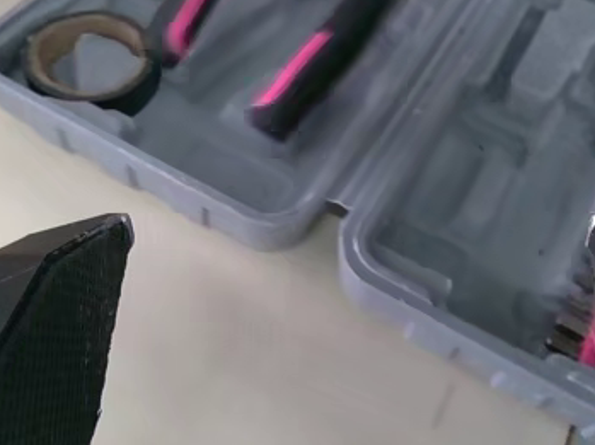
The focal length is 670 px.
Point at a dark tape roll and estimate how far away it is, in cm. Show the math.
Location: (53, 41)
Edges: (28, 44), (161, 73)
Size in the image = √((161 - 28)² + (73 - 44)²) = 136 px
Actual size ≈ 4.4 cm
Depth = focal length · actual size / size in the image = 670 · 4.4 / 136 = 21.7 cm
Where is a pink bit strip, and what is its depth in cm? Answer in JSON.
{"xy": [307, 53], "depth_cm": 18.0}
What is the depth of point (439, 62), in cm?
22.9
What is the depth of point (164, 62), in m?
0.21
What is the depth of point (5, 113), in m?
0.21
